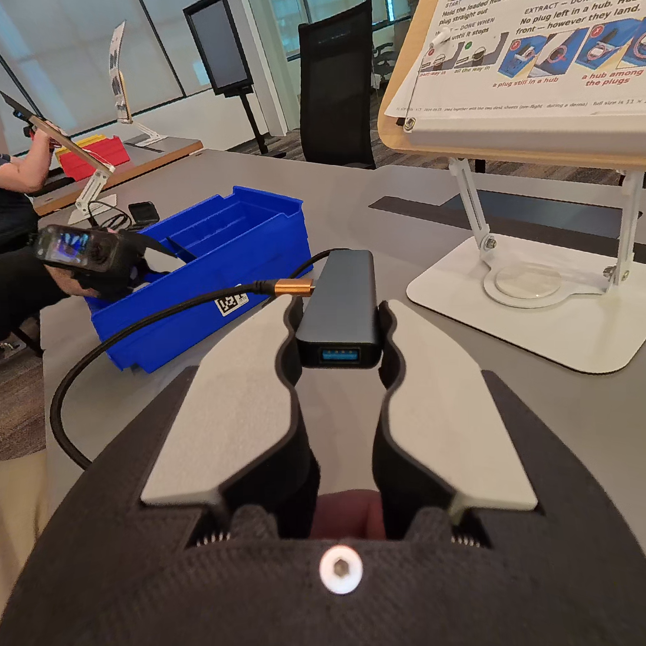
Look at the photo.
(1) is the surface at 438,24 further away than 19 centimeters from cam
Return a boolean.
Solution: True
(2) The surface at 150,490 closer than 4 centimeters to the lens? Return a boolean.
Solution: False
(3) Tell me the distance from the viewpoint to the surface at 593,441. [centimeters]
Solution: 23.5 centimeters or so.
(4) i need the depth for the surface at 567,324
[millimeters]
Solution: Roughly 312 millimeters from the viewpoint.
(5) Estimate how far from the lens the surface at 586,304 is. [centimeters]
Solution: It's 32.4 centimeters away.
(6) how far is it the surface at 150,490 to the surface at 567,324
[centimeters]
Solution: 35.9 centimeters
